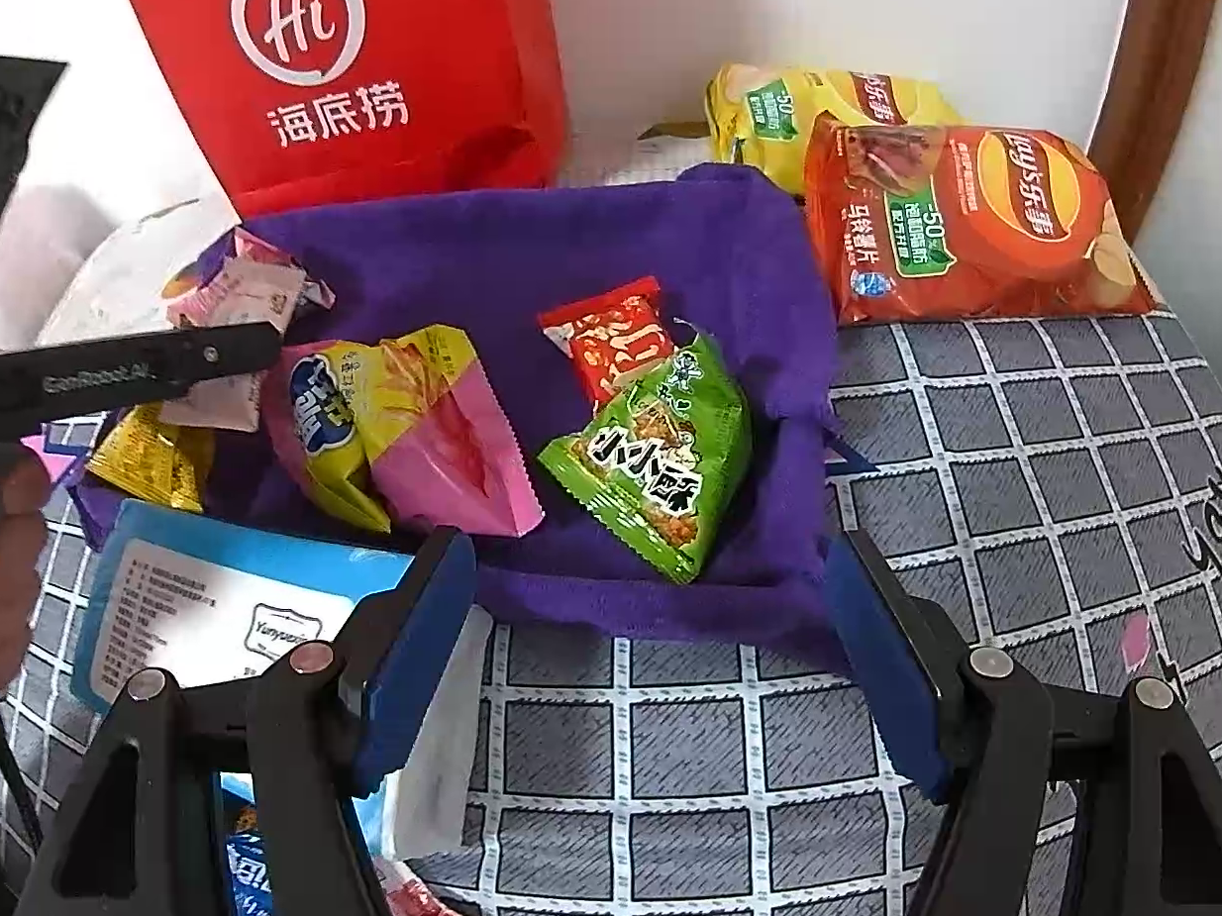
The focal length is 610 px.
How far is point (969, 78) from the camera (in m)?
0.388
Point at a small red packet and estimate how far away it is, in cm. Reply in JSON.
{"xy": [618, 341], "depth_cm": 24.9}
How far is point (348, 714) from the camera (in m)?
0.065
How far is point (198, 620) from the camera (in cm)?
14.2
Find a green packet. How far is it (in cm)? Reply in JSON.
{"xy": [658, 450], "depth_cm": 20.5}
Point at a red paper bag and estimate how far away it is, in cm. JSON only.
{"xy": [360, 24], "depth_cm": 24.2}
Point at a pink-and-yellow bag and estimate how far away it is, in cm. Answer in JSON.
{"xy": [400, 430], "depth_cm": 19.5}
